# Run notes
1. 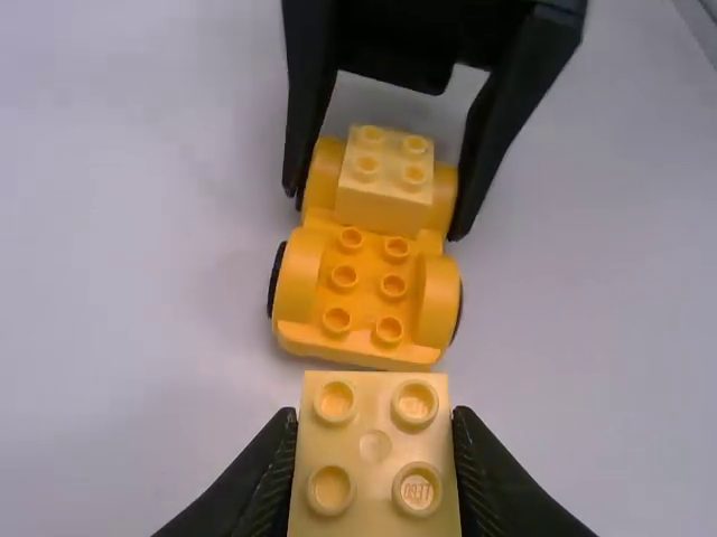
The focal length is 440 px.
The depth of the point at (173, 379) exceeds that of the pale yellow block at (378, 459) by 4.9 centimetres.
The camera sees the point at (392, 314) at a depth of 14.0 centimetres.
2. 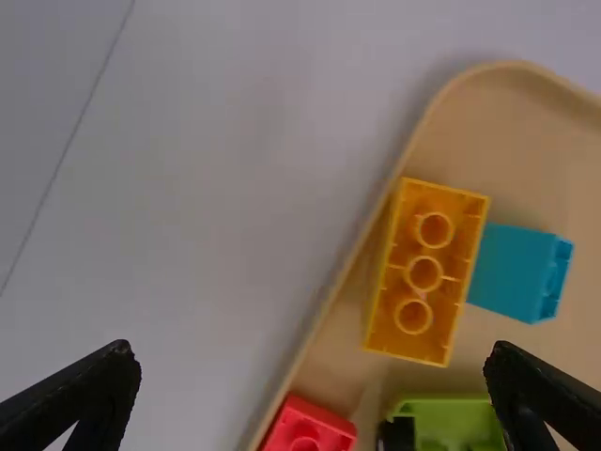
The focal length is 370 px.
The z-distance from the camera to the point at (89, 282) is 16.2 centimetres.
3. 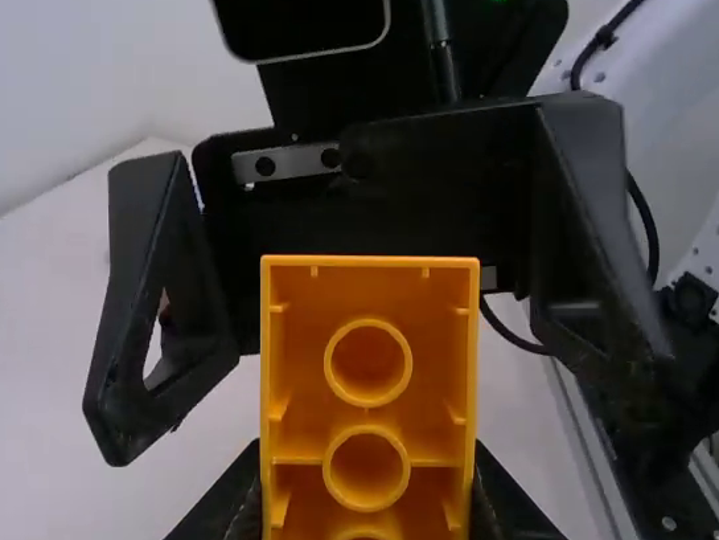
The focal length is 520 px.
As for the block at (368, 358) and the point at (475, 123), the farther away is the point at (475, 123).
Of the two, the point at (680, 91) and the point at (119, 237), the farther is the point at (680, 91).
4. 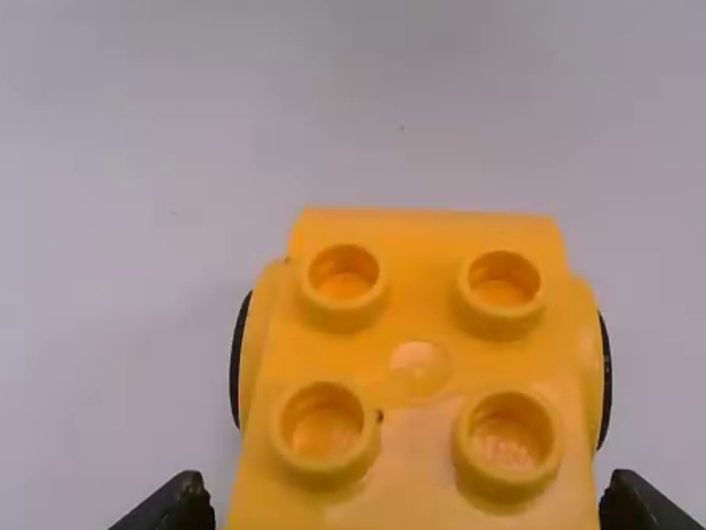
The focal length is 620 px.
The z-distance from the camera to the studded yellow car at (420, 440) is 5.9 centimetres.
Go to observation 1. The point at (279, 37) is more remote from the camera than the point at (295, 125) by 10.2 centimetres.
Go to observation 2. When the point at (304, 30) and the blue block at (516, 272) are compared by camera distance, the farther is the point at (304, 30).
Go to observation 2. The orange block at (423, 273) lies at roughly 13.8 centimetres from the camera.
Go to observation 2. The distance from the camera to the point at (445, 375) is 16.0 centimetres.
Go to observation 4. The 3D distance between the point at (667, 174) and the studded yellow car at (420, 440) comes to 12.8 centimetres.
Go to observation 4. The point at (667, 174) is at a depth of 15.5 centimetres.
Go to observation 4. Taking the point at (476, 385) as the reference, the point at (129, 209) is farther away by 9.3 centimetres.
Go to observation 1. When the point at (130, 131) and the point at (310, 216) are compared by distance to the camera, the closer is the point at (310, 216).
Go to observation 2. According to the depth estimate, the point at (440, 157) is 15.3 centimetres from the camera.
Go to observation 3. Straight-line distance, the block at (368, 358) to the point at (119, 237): 6.6 centimetres.
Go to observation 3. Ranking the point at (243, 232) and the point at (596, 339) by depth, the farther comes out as the point at (243, 232).
